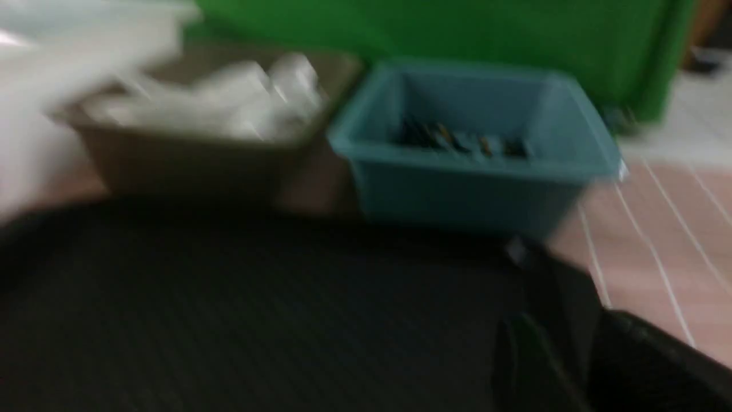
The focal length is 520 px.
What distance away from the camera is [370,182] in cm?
41.7

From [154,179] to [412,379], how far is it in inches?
11.40

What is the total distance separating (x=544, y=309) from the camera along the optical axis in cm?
38.6

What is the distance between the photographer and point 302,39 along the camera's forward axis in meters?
0.669

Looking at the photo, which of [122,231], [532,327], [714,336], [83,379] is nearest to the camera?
[532,327]

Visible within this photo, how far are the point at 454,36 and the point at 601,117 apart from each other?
8.25 inches

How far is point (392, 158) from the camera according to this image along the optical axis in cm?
38.3

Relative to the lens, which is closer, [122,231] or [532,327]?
[532,327]

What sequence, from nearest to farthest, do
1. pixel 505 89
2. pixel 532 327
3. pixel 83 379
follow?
pixel 532 327
pixel 83 379
pixel 505 89

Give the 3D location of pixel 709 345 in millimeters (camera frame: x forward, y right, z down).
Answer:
(386, 247, 96)

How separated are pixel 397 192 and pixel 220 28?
1.368 feet

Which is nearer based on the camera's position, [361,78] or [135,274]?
[135,274]

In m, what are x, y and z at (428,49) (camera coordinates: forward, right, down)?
(0.641, 0.063, -0.205)

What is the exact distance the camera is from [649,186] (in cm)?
63.0

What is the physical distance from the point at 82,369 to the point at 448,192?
0.281 m

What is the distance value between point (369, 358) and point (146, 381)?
143mm

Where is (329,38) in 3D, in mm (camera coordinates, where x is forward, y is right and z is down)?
(661, -60, -225)

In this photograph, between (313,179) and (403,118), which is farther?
(403,118)

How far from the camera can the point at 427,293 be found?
0.419m

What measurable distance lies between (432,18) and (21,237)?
0.478 m

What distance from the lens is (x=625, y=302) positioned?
16.95 inches

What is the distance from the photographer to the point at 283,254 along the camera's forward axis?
0.461 metres

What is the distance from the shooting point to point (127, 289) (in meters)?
0.411
